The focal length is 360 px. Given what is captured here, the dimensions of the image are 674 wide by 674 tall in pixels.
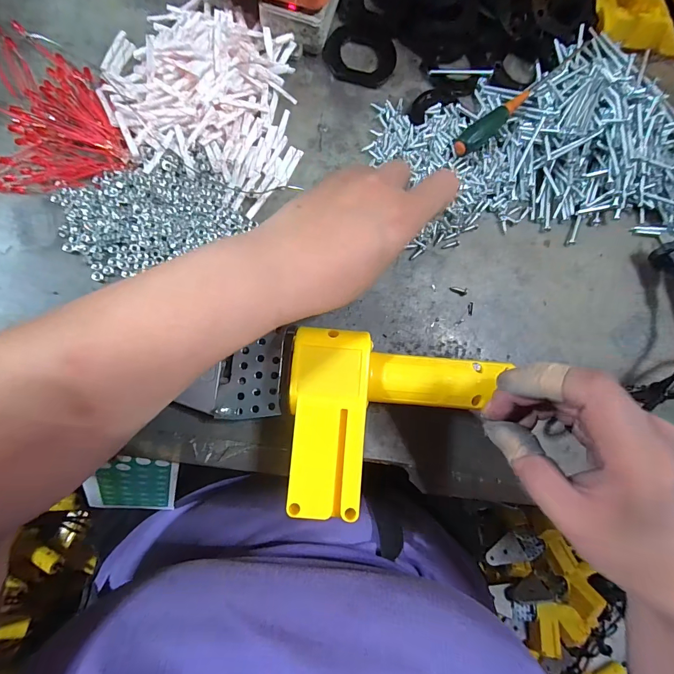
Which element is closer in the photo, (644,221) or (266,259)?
(266,259)

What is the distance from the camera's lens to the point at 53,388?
6.22 inches

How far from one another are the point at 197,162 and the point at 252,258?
0.140 metres

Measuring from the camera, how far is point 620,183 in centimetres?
29.6

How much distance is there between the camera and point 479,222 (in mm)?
297

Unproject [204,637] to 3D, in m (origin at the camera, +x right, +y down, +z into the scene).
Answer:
(-0.060, 0.136, 0.161)

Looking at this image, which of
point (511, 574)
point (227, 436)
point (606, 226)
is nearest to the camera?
point (227, 436)

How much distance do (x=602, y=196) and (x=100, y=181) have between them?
398mm

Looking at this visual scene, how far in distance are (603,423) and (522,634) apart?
0.973 metres

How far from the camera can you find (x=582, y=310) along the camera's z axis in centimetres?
30.2

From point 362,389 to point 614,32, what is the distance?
1.308 feet

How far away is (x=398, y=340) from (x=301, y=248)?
124 millimetres

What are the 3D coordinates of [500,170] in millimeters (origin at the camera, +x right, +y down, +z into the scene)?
(135, -137, 294)

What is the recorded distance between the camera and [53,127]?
0.259 m

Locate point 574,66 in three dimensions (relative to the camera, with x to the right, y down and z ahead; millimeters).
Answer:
(199, -227, 299)

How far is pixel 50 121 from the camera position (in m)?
0.260

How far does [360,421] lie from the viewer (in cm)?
21.3

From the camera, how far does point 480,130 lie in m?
0.287

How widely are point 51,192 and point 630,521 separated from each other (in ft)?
1.287

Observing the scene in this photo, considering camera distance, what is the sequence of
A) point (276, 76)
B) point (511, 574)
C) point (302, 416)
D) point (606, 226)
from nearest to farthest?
point (302, 416) < point (276, 76) < point (606, 226) < point (511, 574)

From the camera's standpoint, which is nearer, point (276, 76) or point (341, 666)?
point (341, 666)

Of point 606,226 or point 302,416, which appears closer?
point 302,416

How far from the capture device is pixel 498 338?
289 mm
